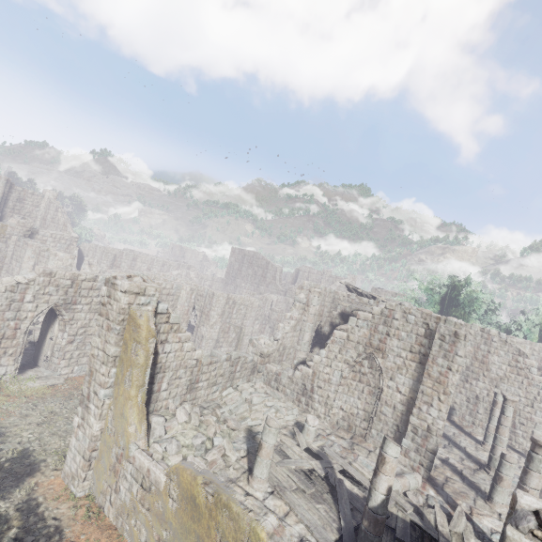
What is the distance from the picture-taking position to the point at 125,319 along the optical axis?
10.4 m

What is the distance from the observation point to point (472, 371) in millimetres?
20996

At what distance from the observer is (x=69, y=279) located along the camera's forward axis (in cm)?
1742

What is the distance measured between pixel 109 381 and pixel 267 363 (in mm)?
10100

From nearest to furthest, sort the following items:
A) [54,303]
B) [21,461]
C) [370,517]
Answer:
[370,517] → [21,461] → [54,303]

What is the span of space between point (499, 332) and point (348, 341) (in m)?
12.4

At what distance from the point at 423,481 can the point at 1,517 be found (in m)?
14.9

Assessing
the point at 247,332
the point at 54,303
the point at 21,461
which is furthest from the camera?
the point at 247,332

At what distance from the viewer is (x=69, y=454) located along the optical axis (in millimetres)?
10830

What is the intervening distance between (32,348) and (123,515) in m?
15.8

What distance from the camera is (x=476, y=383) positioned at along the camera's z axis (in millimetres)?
20722

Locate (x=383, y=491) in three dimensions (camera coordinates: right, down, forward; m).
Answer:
(3.02, 5.91, 8.03)

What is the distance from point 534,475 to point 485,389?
13.4 meters

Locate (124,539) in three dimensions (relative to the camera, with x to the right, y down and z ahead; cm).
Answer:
(-430, 793, 908)

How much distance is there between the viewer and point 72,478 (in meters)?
10.5

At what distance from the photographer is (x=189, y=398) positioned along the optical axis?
14.2 meters

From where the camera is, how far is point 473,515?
36.9ft

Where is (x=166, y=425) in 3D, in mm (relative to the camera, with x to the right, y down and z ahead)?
(-3866, 5799, 11381)

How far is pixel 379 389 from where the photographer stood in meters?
14.8

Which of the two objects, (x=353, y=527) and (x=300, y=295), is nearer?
(x=353, y=527)

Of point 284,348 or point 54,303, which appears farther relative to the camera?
point 284,348

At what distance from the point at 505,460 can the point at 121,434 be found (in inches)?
576

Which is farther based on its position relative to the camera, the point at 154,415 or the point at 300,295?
the point at 300,295
